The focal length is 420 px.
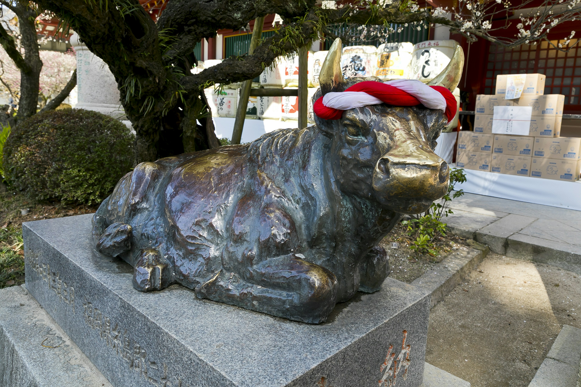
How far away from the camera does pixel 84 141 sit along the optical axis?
15.8 ft

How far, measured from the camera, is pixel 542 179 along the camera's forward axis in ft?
23.2

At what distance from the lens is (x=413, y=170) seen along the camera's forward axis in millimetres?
1252

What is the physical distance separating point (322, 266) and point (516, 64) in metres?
9.17

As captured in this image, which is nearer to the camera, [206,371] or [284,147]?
[206,371]

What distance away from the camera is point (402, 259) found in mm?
4578

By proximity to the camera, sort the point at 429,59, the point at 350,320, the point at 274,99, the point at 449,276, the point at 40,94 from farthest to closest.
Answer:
the point at 40,94
the point at 274,99
the point at 429,59
the point at 449,276
the point at 350,320

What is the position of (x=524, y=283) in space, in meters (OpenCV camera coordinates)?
(2.47, 0.95, 4.39)

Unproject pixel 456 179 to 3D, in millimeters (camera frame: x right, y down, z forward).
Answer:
(2010, -174, 5059)

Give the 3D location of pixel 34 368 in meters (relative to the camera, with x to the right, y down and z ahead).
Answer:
(-1.26, 0.86, 2.06)

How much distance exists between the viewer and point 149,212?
80.9 inches

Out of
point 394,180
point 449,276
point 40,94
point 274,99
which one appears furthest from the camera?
point 40,94

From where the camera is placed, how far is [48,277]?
2.47 m

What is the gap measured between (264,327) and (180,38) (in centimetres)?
248

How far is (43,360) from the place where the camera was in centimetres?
211

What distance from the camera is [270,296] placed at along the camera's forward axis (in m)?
1.60

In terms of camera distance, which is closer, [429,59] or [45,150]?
[45,150]

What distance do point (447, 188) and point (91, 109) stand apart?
6.21 metres

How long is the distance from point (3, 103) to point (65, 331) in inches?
622

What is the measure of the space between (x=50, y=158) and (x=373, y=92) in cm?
452

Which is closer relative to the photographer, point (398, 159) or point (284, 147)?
point (398, 159)

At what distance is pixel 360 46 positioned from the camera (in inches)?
320

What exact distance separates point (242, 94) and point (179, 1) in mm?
1902
